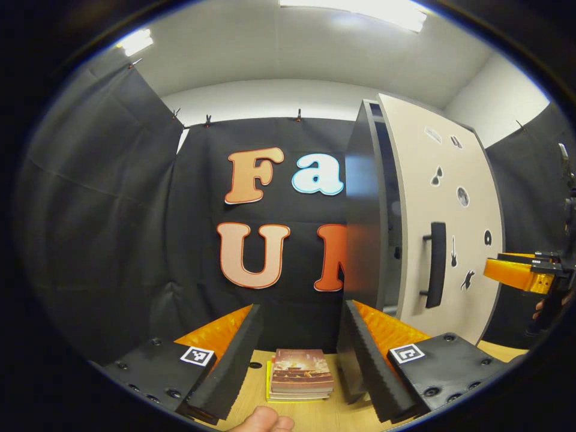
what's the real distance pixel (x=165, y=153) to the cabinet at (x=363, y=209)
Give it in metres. 0.962 m
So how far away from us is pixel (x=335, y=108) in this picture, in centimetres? 146.9 cm
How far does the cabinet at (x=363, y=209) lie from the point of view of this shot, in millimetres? 413 mm
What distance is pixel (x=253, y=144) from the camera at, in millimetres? 887 mm
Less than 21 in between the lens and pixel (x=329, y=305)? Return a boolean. false
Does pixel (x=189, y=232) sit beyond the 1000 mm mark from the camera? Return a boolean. false
